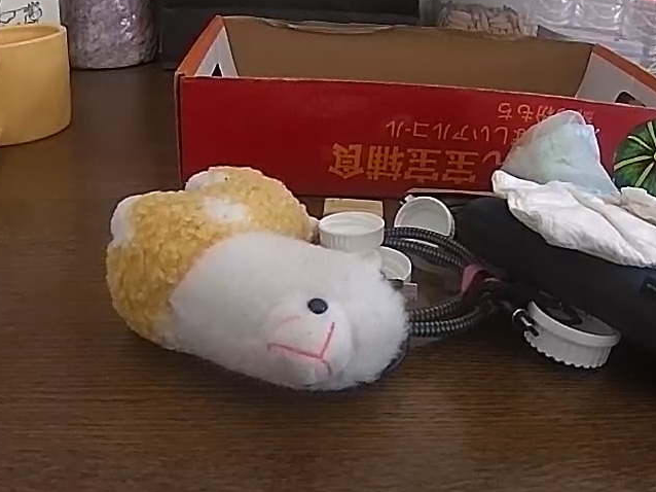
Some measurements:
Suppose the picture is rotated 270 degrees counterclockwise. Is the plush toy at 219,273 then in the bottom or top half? Top.
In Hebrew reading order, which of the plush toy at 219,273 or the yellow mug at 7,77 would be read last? The yellow mug.
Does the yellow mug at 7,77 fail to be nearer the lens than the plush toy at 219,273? Yes.
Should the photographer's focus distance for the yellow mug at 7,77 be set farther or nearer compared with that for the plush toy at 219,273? Farther.
